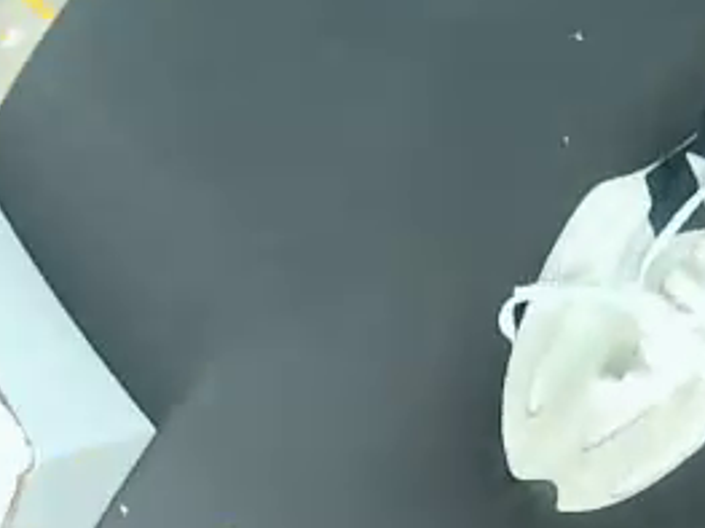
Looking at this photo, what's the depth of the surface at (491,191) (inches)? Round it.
Around 11 inches.

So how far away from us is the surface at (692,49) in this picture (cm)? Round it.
Around 25 centimeters.

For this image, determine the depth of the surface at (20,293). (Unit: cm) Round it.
Around 32 centimeters.

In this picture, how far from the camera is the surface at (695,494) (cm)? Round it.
Around 23 centimeters.

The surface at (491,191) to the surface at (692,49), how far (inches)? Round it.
Around 6 inches.

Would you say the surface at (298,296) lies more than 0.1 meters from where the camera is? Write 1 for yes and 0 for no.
1

